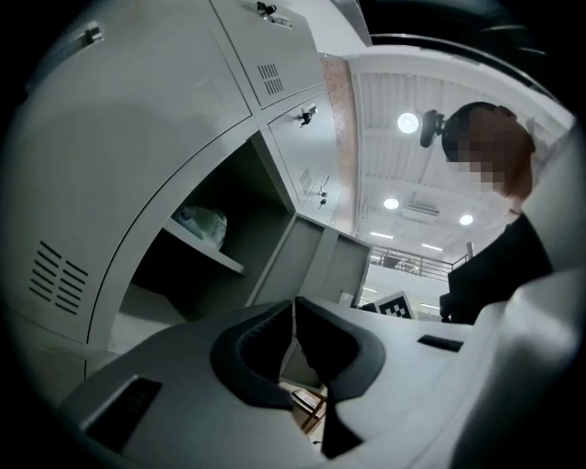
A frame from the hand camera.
Prompt: What's the distance to pixel (385, 168) from the camera position? Roughly is fine. Tell me briefly.
Response: Depth: 3.6 m.

Prompt: Depth estimate for pixel (242, 291), please. Roughly is fine. Answer in a sentence.
Response: The depth is 0.3 m.

Prompt: From this vantage point, how far off is pixel (350, 175)? Roughly is fine. Tell me briefly.
Response: About 3.0 m.

Prompt: Is pixel (365, 145) nearer than 1.7 m to the camera or not? Return a boolean.
Response: False

Prompt: Roughly how far is pixel (303, 257) from pixel (370, 195) in the actual scene? Roughly is fine. Answer in a sentence.
Response: The distance is about 5.3 m.

Prompt: Does pixel (370, 195) sit beyond the 6 m mark from the camera? Return a boolean.
Response: False

Prompt: Estimate the distance between the camera and pixel (303, 257). Roughly is fine. Tell me briefly.
Response: Looks like 0.4 m.

Prompt: What distance separates pixel (318, 268) from the camera? Roughly is fine. Tell me briefly.
Response: 0.4 m or so.

